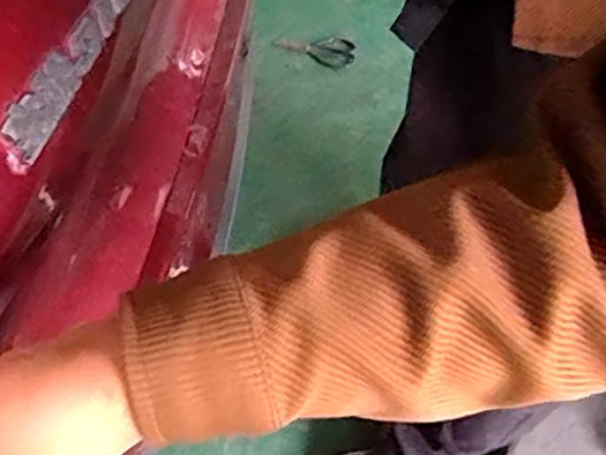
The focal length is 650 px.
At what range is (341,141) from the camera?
147.8 centimetres

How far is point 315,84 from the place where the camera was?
157.1 centimetres

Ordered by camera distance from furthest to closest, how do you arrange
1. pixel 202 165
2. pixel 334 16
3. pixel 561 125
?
pixel 334 16 → pixel 202 165 → pixel 561 125

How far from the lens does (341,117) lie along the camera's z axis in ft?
4.983

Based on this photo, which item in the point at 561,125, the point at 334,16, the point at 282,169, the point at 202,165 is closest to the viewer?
the point at 561,125

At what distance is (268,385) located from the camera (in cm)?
25.8

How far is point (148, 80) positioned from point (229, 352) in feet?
1.325

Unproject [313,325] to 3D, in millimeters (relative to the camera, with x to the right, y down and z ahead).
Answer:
(3, 39, 264)

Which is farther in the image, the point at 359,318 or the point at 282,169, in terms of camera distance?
the point at 282,169

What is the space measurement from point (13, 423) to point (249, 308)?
0.101 meters

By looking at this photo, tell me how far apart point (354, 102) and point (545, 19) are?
0.996m

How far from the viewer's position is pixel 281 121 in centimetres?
151.3

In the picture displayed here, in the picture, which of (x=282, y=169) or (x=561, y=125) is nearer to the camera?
(x=561, y=125)

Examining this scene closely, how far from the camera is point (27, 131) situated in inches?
12.50

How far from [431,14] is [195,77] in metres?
0.239

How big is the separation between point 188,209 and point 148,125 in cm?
9.2

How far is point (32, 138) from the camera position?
0.322 metres

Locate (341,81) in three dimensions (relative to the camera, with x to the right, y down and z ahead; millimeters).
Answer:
(85, -352, 1575)

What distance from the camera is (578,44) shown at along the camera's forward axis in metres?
0.547

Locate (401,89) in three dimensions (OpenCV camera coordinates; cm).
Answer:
(22.2, -32.4, 155.1)

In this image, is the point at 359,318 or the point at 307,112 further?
the point at 307,112

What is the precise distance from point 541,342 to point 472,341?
2.5 cm

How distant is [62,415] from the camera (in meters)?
0.244
